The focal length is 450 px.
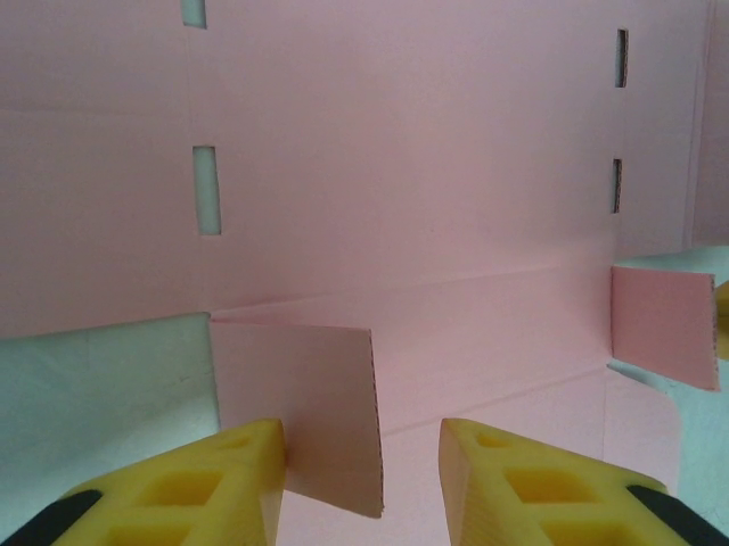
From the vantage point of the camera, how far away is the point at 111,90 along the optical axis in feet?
0.302

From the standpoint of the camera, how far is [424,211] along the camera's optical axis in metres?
0.130

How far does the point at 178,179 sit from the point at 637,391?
0.195 m

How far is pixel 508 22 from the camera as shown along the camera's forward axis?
138 mm

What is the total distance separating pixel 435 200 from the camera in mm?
132

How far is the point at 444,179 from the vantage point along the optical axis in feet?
0.434

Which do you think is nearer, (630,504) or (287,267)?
(630,504)

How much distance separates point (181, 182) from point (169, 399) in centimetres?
5.0

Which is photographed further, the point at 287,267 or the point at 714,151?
the point at 714,151

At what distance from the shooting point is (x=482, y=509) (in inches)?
2.56

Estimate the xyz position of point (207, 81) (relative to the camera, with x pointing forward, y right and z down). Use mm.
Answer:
(100, -34, -44)

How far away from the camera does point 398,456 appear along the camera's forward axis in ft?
0.442

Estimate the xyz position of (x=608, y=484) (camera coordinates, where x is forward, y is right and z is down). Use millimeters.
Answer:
(63, 36, 30)

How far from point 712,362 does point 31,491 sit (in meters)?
0.188

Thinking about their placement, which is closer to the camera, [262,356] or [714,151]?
[262,356]

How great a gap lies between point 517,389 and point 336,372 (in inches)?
3.78

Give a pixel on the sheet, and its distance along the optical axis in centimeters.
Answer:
(399, 171), 12.5 centimeters

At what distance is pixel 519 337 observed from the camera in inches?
6.03
